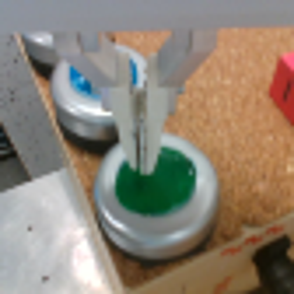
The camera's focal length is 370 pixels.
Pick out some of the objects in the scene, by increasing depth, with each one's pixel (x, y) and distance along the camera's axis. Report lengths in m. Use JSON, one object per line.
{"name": "silver green round button", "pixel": [145, 236], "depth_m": 0.179}
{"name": "black plastic part", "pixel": [274, 267], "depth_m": 0.261}

